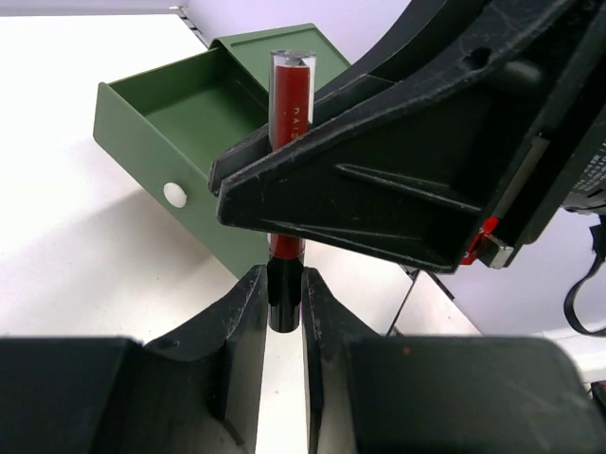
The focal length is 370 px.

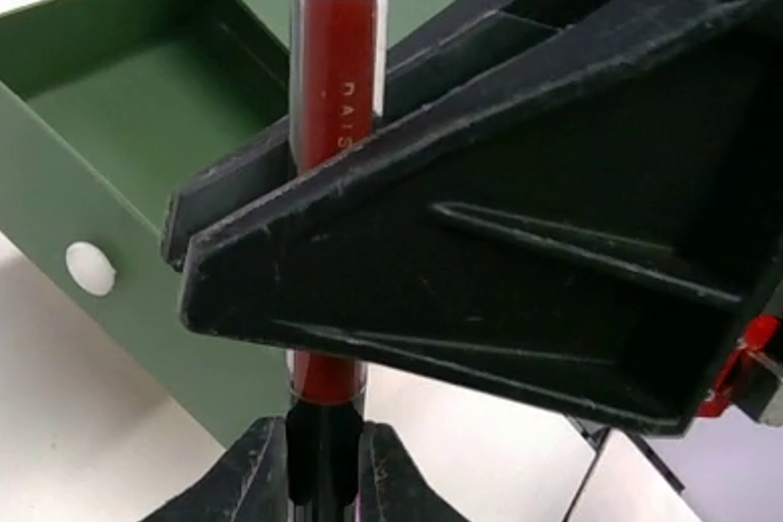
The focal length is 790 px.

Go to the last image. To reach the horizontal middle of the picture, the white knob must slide right.
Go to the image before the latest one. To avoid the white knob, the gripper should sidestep right.
